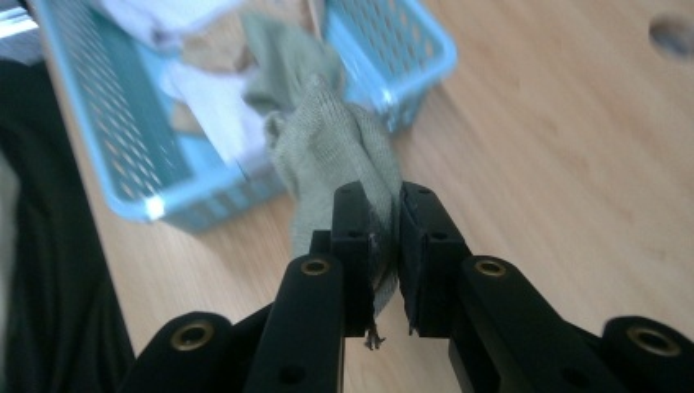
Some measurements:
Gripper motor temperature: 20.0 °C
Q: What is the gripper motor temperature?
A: 20.0 °C
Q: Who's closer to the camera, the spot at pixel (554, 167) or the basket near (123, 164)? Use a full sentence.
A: Looking at the spot at pixel (554, 167) and the basket near (123, 164), what sits nearer the lens is the basket near (123, 164).
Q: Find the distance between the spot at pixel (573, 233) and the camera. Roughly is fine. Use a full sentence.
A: The distance from the camera to the spot at pixel (573, 233) is 26 cm.
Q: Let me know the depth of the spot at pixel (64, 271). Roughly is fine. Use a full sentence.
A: Along the camera's viewing axis, the spot at pixel (64, 271) is 27 cm out.
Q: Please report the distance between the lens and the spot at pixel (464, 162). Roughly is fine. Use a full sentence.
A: The depth at the spot at pixel (464, 162) is 28 cm.
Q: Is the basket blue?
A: Yes, light blue
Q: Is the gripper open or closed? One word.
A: Closed
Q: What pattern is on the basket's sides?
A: Rows of small holes
